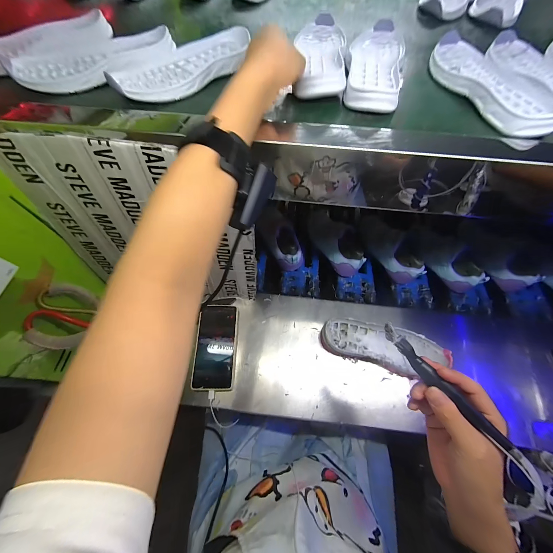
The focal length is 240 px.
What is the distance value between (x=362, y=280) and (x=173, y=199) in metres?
0.559

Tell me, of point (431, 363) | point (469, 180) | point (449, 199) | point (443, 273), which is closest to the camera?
point (431, 363)

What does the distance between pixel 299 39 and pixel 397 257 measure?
468 millimetres

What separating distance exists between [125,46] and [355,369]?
2.230 ft

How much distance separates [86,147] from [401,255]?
61.0cm

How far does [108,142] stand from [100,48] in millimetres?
216

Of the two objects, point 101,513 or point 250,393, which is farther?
point 250,393

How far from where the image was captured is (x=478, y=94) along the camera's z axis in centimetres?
31.2

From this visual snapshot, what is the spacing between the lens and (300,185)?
748mm

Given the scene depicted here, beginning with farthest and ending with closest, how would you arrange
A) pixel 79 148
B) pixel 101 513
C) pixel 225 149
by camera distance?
pixel 79 148 > pixel 225 149 > pixel 101 513

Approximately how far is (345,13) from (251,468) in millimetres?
927

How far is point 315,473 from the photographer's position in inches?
15.60

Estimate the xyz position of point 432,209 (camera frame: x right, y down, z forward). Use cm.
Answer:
(55.5, -24.0, 85.7)

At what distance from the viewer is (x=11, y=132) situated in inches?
11.37

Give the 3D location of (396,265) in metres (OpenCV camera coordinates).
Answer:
(0.294, -0.028, 0.587)

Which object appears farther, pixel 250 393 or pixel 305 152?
pixel 305 152

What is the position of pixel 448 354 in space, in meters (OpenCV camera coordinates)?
(0.337, 0.152, 0.471)

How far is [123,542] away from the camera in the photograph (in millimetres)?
106

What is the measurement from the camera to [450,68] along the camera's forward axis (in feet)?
1.155

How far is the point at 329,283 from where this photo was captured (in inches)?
30.76

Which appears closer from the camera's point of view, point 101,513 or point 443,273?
point 101,513

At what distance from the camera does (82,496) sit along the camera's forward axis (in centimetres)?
10.2

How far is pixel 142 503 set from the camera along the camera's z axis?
117mm
